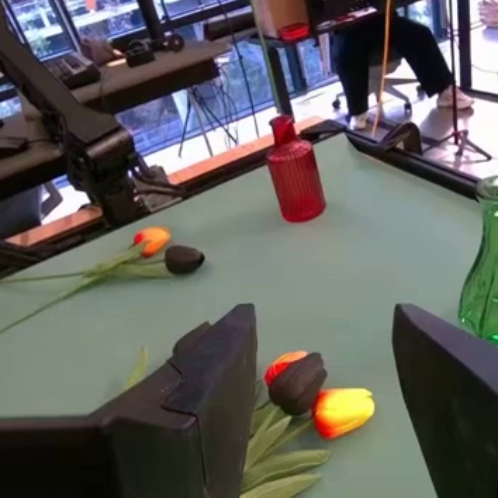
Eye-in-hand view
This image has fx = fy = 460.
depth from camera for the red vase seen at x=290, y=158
54.0 cm
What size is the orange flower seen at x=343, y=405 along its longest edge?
4.2 cm
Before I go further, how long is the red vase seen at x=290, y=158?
12.8 cm
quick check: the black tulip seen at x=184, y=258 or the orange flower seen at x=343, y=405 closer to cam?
the orange flower
